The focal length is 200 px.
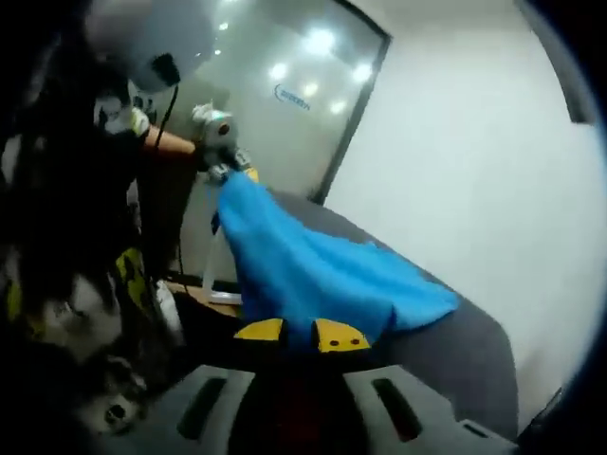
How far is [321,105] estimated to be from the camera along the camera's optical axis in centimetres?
105.7

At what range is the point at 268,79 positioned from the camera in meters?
0.857

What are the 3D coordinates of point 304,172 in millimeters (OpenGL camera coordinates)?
(11, 343, -1220)

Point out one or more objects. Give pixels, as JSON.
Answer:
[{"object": "dark grey tabletop", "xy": [446, 364]}]

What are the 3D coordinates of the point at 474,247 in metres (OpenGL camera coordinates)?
(0.627, -0.077, -0.527)

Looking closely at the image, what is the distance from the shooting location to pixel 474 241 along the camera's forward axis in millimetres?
532

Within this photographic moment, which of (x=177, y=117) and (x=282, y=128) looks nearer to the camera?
(x=177, y=117)

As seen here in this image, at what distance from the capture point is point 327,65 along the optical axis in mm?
939

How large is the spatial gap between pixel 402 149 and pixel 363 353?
3.386ft

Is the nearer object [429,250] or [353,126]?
[429,250]

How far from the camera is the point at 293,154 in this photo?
113.6 cm

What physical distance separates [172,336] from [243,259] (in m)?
0.170

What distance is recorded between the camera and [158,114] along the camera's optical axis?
2.279 feet

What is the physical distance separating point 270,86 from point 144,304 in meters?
1.116

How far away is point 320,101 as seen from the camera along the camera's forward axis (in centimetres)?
104.0

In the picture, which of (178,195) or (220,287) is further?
(220,287)

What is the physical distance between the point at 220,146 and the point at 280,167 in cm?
85.3

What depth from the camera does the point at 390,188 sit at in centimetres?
90.4
